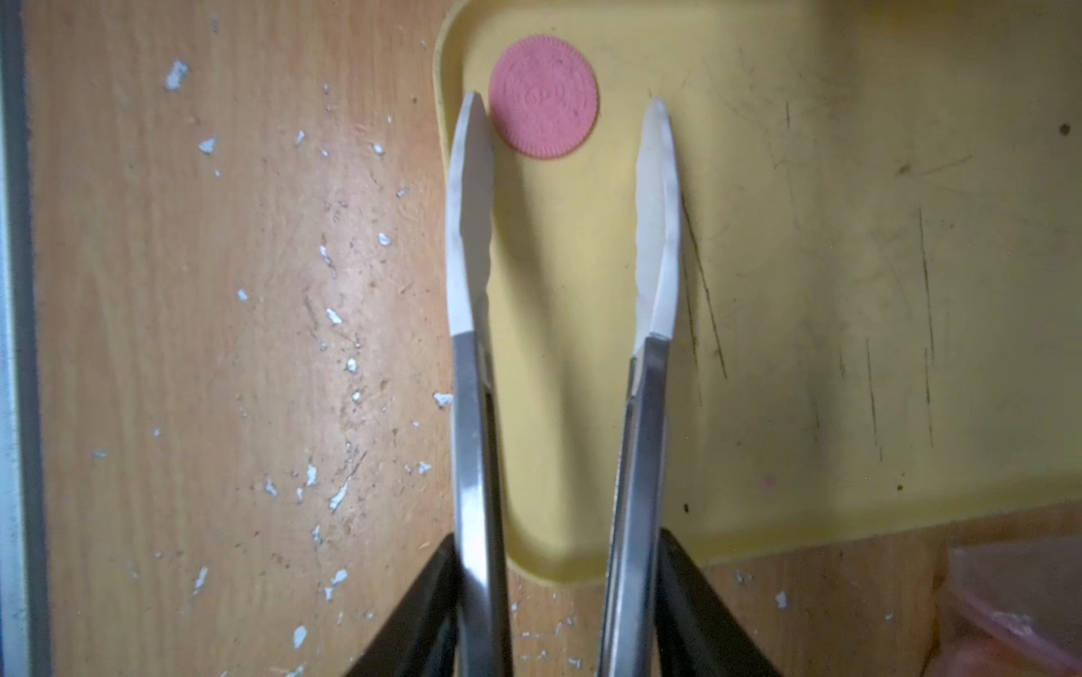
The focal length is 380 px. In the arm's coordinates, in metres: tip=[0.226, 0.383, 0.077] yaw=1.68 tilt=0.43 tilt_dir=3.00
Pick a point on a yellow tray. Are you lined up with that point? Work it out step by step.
Yellow tray: at (881, 151)
Going straight down, the gripper lands at: (532, 454)
Gap right in the picture ≈ 0.152 m
Gap up in the picture ≈ 0.123 m
Picture right, in the arm's axes = (cos(yaw), sin(yaw)) = (cos(1.68), sin(1.68)) = (-0.109, 0.994)
Picture up, in the arm's axes = (-sin(yaw), cos(yaw)) = (-0.994, -0.109)
Move = gap right × picture right + gap up × picture up = 0.152 × (-0.109, 0.994) + 0.123 × (-0.994, -0.109) = (-0.139, 0.138) m
Goal = tip + move = (0.226, 0.383) + (-0.139, 0.138) = (0.087, 0.521) m
Length of the move = √((-0.139)² + 0.138²) = 0.196 m
Lined up (within 0.02 m)? 0.196 ≥ 0.02, so no
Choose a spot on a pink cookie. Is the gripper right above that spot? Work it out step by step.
Pink cookie: at (542, 86)
Going straight down, the gripper lands at: (532, 454)
Gap right in the picture ≈ 0.003 m
Gap up in the picture ≈ 0.139 m
Picture right, in the arm's axes = (cos(yaw), sin(yaw)) = (cos(1.68), sin(1.68)) = (-0.109, 0.994)
Picture up, in the arm's axes = (-sin(yaw), cos(yaw)) = (-0.994, -0.109)
Move = gap right × picture right + gap up × picture up = 0.003 × (-0.109, 0.994) + 0.139 × (-0.994, -0.109) = (-0.138, -0.012) m
Goal = tip + move = (0.226, 0.383) + (-0.138, -0.012) = (0.088, 0.371) m
Length of the move = √((-0.138)² + (-0.012)²) = 0.139 m
Lined up (within 0.02 m)? 0.139 ≥ 0.02, so no
